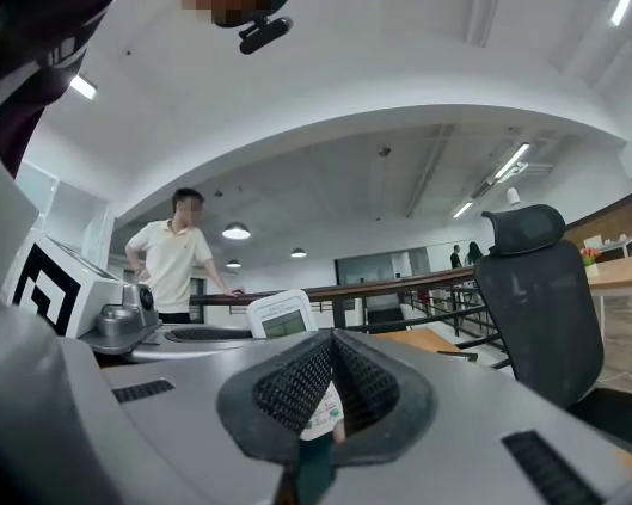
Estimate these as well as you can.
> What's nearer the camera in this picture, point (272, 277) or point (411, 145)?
Point (411, 145) is nearer the lens.
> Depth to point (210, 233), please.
That's 6.29 meters.
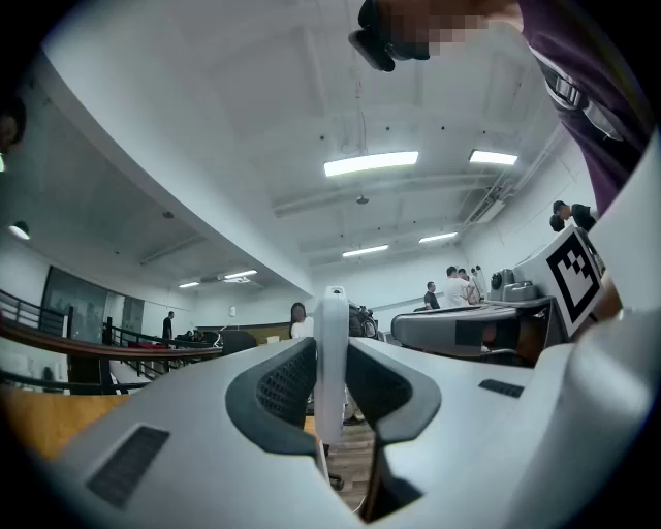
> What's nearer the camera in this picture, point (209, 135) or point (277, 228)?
Point (209, 135) is nearer the lens.
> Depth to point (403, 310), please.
That's 4.95 meters.
